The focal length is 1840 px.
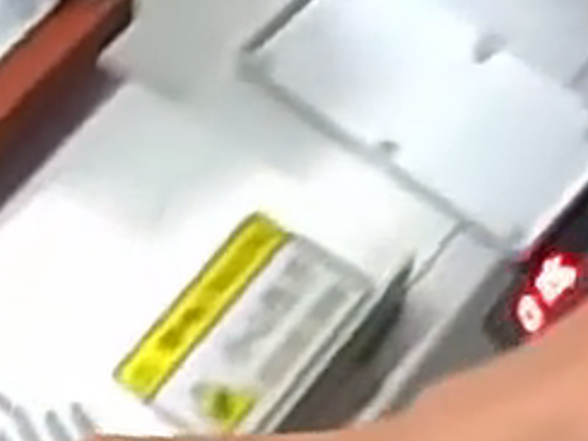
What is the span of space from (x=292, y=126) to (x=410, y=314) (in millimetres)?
82

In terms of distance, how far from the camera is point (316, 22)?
0.698 m

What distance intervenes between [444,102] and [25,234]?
164 millimetres

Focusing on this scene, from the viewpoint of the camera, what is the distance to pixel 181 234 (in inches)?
25.11

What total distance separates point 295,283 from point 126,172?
7.6 cm

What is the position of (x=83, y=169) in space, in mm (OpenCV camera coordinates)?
(-73, -18, 636)

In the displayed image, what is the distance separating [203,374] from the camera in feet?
1.951

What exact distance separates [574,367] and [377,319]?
0.888 feet

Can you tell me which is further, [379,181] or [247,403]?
[379,181]

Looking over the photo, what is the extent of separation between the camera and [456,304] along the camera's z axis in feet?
2.097

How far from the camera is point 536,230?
0.649 m

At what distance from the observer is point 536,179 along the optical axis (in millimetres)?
665

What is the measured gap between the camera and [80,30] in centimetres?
62.3

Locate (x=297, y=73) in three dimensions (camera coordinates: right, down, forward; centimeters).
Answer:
(0.1, -5.5, 68.1)

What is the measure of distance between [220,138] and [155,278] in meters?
0.058

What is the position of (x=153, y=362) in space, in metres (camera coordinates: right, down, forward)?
(-0.046, 0.046, 0.600)

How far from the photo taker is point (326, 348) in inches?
23.71

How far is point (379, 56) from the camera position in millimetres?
691

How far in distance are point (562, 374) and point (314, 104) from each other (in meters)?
0.322
